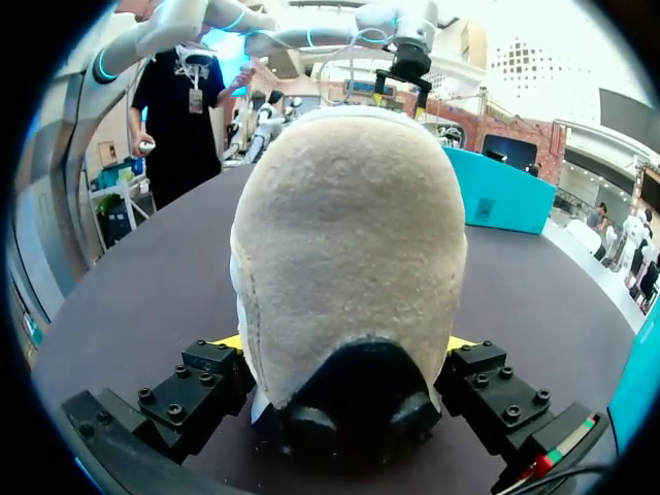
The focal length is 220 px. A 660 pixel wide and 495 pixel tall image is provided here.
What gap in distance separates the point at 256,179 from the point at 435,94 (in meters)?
7.087

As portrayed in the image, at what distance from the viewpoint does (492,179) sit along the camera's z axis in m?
0.328

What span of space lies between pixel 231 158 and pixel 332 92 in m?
3.389

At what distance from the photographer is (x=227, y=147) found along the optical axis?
137.34 inches

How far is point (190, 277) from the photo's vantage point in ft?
0.607

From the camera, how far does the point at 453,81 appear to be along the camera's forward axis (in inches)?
165.09

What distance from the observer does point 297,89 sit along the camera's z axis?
15.310ft

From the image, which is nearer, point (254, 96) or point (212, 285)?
point (212, 285)

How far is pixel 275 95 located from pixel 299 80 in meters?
3.367

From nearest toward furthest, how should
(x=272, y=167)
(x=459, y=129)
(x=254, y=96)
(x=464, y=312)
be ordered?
(x=272, y=167), (x=464, y=312), (x=254, y=96), (x=459, y=129)

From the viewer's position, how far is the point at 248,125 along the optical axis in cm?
376.7

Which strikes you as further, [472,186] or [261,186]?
[472,186]

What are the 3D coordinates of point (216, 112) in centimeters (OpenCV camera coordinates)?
(-230.4, -250.7, 275.7)

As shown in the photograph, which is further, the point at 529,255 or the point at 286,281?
the point at 529,255

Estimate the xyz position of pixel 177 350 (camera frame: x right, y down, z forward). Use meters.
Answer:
(-0.125, 0.072, 0.114)

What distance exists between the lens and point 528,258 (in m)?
0.286

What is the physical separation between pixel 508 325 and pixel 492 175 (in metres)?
0.296

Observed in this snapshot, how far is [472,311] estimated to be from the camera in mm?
179

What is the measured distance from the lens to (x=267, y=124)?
2.362 metres

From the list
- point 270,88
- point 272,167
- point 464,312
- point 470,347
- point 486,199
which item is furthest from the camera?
point 270,88

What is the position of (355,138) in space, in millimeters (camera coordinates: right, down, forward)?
(3, -31, 53)

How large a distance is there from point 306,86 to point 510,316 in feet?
21.698
